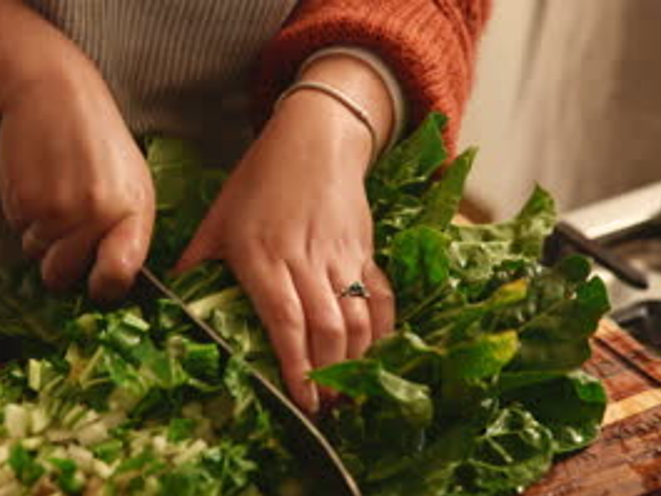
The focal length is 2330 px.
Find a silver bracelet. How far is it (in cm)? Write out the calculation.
Position in the image: (345, 103)
Edge pixels: (298, 81), (377, 138)
Span in pixels = √((377 − 298)² + (138 − 81)²) = 97 px
Actual span ≈ 5.6 cm
Distance = focal length × actual span / span in pixels = 2330 × 5.6 / 97 = 134.5 cm
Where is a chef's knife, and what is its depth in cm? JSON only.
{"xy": [270, 390], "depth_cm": 122.3}
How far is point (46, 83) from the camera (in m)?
1.276
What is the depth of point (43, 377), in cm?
126.3
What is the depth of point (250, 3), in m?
1.362
